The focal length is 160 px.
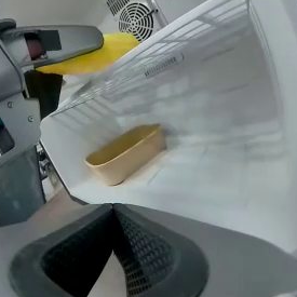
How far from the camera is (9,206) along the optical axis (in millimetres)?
682

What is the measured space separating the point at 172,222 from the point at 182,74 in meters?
0.265

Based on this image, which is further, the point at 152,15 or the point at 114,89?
the point at 114,89

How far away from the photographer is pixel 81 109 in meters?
0.354

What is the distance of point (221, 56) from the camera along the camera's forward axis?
0.768 ft

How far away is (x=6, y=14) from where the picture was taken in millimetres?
179

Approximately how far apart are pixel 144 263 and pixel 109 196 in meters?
0.202

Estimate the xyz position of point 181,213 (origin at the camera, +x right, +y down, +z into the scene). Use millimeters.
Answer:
(39, 77, 196)

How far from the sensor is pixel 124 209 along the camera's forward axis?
10.6cm

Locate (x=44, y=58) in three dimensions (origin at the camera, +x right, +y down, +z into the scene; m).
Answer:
(-0.093, -0.080, 0.114)

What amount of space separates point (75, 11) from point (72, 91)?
0.215 meters

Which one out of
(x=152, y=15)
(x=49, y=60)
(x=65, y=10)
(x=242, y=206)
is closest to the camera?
(x=49, y=60)

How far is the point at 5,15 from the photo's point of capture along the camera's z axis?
0.180m

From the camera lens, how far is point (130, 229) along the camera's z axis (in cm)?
9.6

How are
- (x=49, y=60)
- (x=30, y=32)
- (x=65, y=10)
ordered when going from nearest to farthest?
(x=30, y=32), (x=49, y=60), (x=65, y=10)

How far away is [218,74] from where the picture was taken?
0.252m

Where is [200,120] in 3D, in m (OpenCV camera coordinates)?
(0.100, -0.052, 0.312)

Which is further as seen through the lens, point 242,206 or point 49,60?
point 242,206

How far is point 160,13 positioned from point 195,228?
1.030 feet

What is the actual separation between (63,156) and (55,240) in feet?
0.970

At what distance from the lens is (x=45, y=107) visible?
0.569ft

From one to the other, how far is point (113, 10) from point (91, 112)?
24.6 cm

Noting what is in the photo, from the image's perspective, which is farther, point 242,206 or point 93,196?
point 93,196
